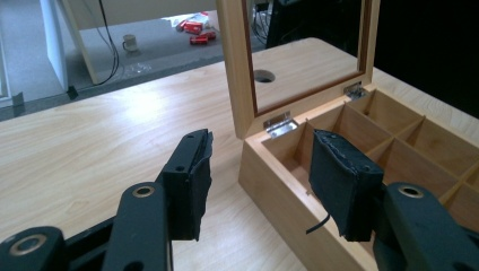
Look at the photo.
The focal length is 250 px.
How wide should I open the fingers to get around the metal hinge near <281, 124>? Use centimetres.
2.1 centimetres
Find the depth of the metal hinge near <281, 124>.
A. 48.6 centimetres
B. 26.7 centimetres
B
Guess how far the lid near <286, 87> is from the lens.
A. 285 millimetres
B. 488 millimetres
A
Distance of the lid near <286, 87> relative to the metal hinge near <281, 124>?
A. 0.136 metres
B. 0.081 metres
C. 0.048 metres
C
